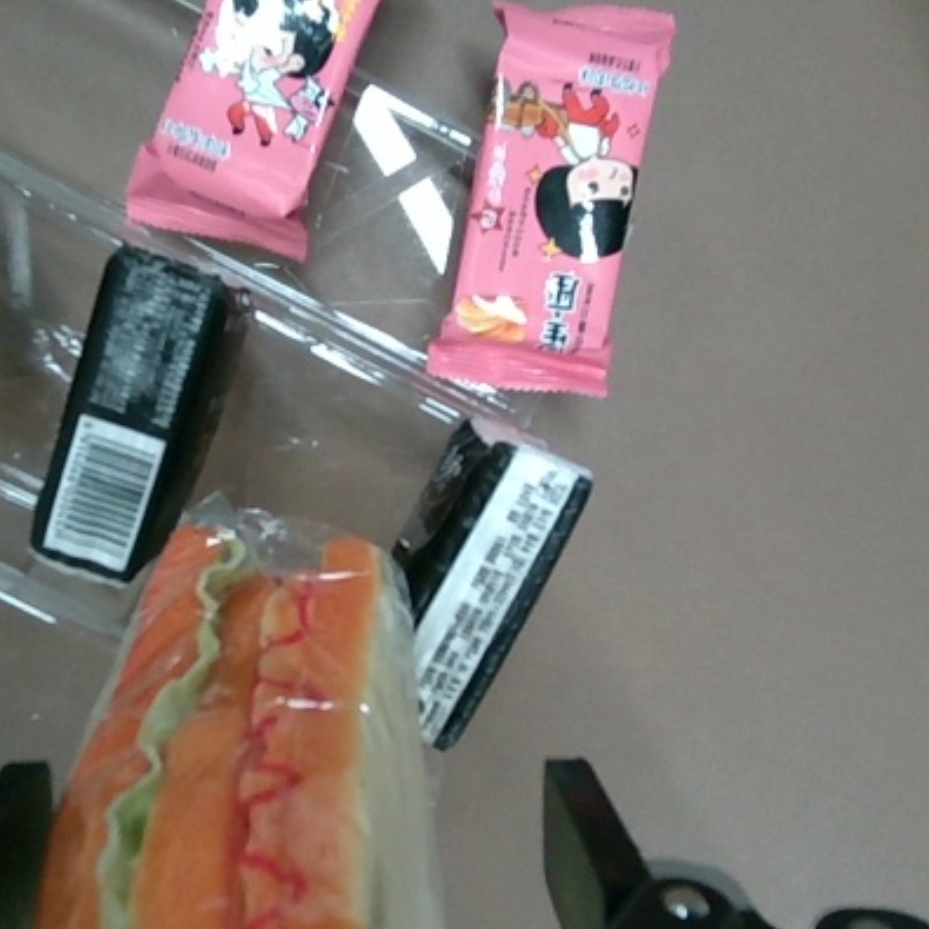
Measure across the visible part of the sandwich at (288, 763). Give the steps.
True size ≈ 5.9 cm
Edge pixels: (76, 763), (424, 763)
Size in pixels = 424 - 76 = 348 px
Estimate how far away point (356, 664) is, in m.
0.159
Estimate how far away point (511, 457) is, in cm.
20.5
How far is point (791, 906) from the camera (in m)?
0.378
